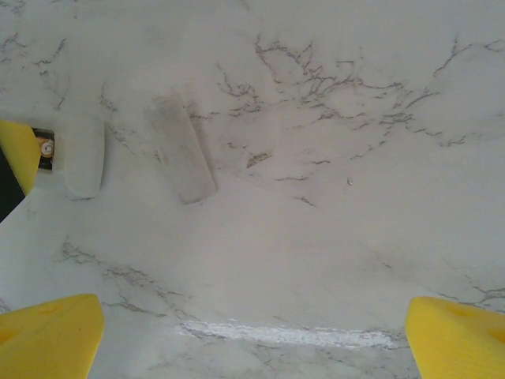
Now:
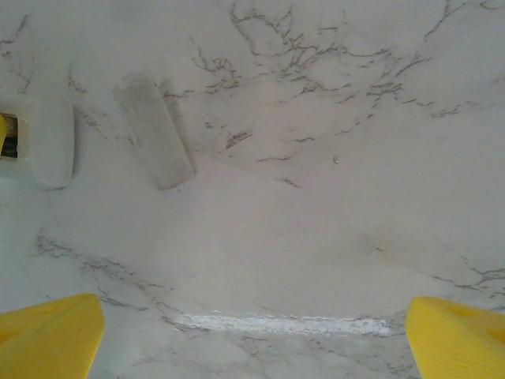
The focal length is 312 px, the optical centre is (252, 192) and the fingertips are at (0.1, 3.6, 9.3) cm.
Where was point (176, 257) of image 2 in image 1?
[195, 267]
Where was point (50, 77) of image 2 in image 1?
[83, 95]
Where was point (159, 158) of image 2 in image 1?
[184, 174]
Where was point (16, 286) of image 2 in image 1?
[41, 289]
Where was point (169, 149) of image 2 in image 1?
[193, 166]
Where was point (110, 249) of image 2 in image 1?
[133, 257]
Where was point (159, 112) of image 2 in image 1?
[186, 132]
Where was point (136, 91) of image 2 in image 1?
[165, 113]
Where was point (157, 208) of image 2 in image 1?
[179, 220]
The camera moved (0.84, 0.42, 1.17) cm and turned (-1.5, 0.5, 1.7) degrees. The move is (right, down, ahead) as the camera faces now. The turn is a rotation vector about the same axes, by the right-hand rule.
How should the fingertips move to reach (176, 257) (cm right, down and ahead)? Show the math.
In image 1: (195, 267)
Lens distortion: small
Without the rotation = (195, 267) rotated by (1.5, -0.5, -1.7) degrees = (195, 260)
Disparity in x = 195 − 176 = 19 px
Pixels from centre = 195 − 252 = -57 px
Depth = (focal length × move right − pixels from centre × move ahead) ÷ disparity = (312 × 0.84 − (-57) × 1.17) ÷ 19 = (262.08 − (-66.69)) ÷ 19 = 328.77 ÷ 19 = 17.3 cm
Right of the camera = (x − centre x) × depth ÷ focal length = (176 − 252) × 17.3 ÷ 312 = -4.2 cm
Down from the camera = (y − centre y) × depth ÷ focal length = (257 − 192) × 17.3 ÷ 312 = 3.6 cm
Offset = (right, down, depth) − fingertips = (-4.2, 3.6, 17.3) − (0.1, 3.6, 9.3) = (-4.3, 0.0, 8.0) cm
Between the fingers? no
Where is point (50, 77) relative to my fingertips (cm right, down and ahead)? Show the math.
In image 1: (83, 95)
Lens distortion: small
Without the rotation = (83, 95) rotated by (1.5, -0.5, -1.7) degrees = (75, 91)
Disparity in x = 75 − 50 = 25 px
Pixels from centre = 75 − 252 = -177 px
Depth = (focal length × move right − pixels from centre × move ahead) ÷ disparity = (312 × 0.84 − (-177) × 1.17) ÷ 25 = (262.08 − (-207.09)) ÷ 25 = 469.17 ÷ 25 = 18.8 cm
Right of the camera ≈ -12.4 cm
Down from the camera ≈ -7.0 cm
Offset = (right, down, depth) − fingertips = (-12.4, -7.0, 18.8) − (0.1, 3.6, 9.3) = (-12.5, -10.6, 9.5) cm
Between the fingers? no
